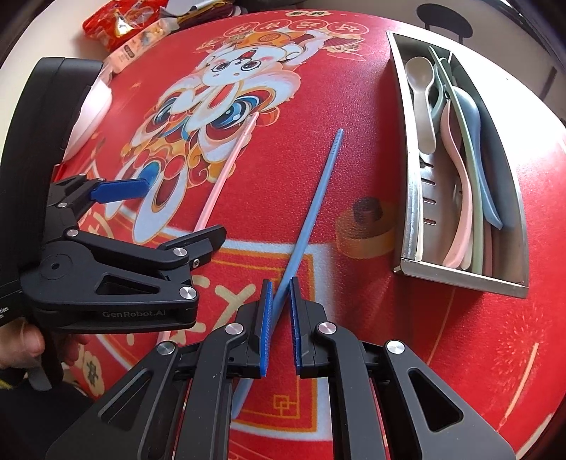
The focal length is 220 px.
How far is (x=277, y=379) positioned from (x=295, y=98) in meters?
0.232

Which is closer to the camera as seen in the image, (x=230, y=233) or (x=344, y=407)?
(x=344, y=407)

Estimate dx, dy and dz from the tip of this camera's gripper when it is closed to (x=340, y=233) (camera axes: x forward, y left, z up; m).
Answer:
(0.006, -0.038, 0.037)

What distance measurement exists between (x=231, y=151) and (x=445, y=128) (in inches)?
7.12

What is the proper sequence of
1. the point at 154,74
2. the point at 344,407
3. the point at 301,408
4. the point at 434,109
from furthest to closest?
the point at 154,74, the point at 434,109, the point at 301,408, the point at 344,407

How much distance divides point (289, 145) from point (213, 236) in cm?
9.2

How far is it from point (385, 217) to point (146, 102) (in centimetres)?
37.1

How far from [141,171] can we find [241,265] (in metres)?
0.164

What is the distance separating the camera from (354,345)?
6.8cm

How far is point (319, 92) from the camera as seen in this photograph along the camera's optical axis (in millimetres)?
180

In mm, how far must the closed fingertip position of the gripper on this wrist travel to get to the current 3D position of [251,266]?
28

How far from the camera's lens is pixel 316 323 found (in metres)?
0.085

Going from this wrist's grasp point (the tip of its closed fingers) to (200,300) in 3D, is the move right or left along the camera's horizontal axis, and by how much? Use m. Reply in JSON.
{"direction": "left", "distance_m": 0.056}

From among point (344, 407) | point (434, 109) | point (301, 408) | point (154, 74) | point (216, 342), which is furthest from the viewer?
point (154, 74)

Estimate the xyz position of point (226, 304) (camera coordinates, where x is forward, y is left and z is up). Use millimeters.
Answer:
(136, 35, -45)

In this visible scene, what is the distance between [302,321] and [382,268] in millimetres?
68

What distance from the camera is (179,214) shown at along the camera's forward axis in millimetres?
167

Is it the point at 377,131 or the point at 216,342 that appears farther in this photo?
the point at 377,131

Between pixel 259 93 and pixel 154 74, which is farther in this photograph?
pixel 154 74

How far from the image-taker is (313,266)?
13.3 centimetres

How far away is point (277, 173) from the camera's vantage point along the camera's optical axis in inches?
6.22

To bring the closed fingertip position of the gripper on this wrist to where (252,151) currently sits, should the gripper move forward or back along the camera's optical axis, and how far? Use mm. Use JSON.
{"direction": "forward", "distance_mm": 41}

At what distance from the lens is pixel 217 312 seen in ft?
0.446

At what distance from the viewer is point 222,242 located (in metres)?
0.147

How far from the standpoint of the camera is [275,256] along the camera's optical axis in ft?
0.458

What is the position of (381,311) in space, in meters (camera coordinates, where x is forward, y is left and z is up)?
(0.116, -0.061, -0.046)

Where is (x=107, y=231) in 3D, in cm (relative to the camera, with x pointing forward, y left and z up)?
(18.5, 18.7, 0.4)
